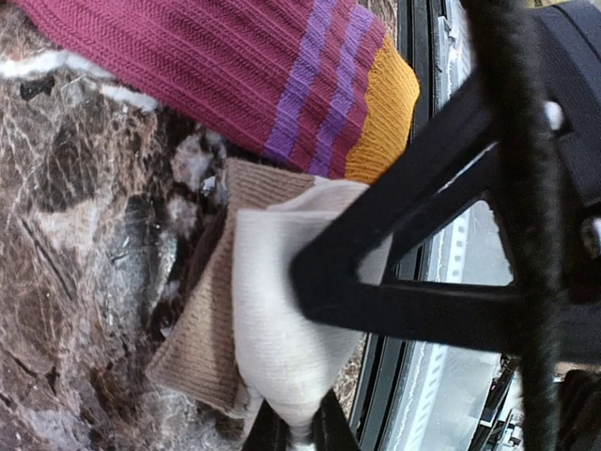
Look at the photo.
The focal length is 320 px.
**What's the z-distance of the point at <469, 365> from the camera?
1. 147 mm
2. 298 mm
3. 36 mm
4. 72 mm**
2

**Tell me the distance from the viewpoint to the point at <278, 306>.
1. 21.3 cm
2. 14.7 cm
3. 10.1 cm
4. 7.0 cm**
4

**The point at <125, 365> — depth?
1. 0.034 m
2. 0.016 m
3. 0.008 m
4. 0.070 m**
4

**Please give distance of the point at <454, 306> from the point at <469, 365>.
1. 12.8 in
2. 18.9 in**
1

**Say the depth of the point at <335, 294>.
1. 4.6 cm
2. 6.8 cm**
2

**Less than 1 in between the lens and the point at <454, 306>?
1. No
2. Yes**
1

